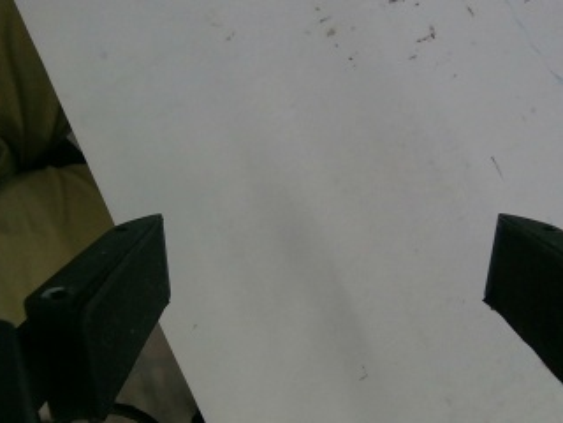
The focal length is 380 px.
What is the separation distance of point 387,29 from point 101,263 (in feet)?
0.812

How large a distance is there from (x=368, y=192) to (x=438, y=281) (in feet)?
0.231

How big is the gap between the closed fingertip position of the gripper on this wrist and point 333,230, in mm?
133

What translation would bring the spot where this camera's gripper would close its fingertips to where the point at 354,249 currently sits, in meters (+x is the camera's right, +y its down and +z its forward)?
(0.034, 0.017, 0.129)

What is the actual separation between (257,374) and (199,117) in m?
0.169

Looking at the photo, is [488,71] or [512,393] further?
[488,71]

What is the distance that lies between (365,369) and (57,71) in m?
0.282

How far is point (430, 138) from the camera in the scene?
0.246 m

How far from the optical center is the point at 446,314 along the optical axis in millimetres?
234

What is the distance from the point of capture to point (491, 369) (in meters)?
0.230

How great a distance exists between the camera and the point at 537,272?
0.076 metres

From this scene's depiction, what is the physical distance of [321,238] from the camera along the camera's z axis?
24.3 cm

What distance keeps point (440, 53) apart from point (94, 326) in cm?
26.2

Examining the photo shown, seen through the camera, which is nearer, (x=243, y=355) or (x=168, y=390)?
(x=243, y=355)

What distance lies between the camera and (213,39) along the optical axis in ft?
0.851

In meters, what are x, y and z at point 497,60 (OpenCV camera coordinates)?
(0.143, -0.100, 0.248)

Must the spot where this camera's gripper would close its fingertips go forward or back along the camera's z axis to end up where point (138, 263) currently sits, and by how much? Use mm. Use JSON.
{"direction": "back", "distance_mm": 30}

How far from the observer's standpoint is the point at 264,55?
0.256 m

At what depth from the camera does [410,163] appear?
0.802ft

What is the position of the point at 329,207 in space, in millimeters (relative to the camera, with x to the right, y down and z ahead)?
(31, -3, 244)

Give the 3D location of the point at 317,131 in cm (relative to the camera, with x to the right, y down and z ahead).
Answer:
(2.4, -5.2, 25.0)

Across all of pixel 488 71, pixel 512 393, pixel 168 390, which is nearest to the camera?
pixel 512 393

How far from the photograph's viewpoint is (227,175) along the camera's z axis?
0.820ft

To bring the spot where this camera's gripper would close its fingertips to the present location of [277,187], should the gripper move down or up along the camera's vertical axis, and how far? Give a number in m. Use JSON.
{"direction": "up", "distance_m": 0.022}

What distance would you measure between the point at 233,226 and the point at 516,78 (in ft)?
0.688

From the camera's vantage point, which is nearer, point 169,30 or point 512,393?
point 512,393

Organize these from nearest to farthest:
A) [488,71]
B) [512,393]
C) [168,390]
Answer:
[512,393] < [488,71] < [168,390]
